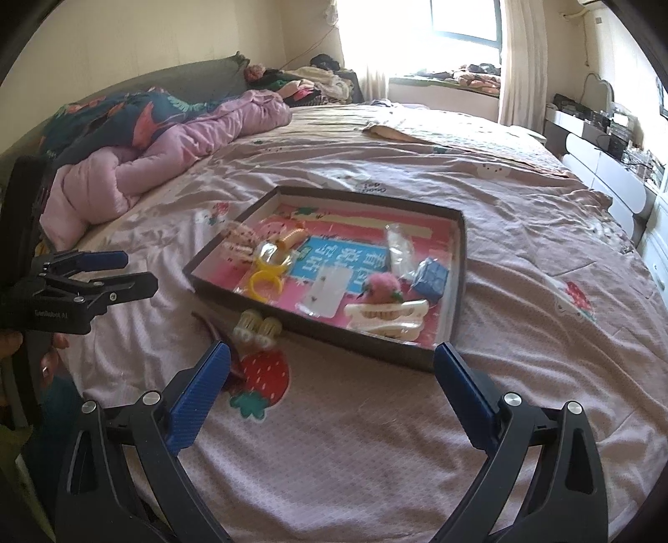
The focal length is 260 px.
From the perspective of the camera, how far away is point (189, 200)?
0.51 m

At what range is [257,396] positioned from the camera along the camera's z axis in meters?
0.20

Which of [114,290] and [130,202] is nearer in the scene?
[114,290]

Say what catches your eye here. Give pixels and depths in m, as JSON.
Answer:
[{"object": "shallow dark tray", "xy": [355, 334], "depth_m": 0.200}, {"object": "bunched pink duvet", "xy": [167, 155], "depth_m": 0.655}, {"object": "blue box", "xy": [432, 278], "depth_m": 0.241}, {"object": "pink pompom clip", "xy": [382, 288], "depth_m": 0.227}]

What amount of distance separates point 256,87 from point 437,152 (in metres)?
1.95

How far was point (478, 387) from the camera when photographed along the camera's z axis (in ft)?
0.24

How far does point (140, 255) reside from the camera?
0.37m

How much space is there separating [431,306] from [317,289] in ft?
0.40

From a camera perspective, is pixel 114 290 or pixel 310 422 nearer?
pixel 114 290

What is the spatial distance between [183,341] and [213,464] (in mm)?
137

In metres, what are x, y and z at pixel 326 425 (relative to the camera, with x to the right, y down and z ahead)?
(-0.003, 0.117, 0.174)

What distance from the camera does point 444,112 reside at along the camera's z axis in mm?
1251

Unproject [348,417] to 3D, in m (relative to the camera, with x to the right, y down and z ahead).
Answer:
(0.013, 0.111, 0.177)

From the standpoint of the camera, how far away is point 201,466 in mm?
141

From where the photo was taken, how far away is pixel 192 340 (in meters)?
0.24

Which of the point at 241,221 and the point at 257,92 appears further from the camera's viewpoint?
the point at 257,92

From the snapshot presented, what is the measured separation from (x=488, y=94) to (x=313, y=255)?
2.79 metres

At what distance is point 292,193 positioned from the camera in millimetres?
415
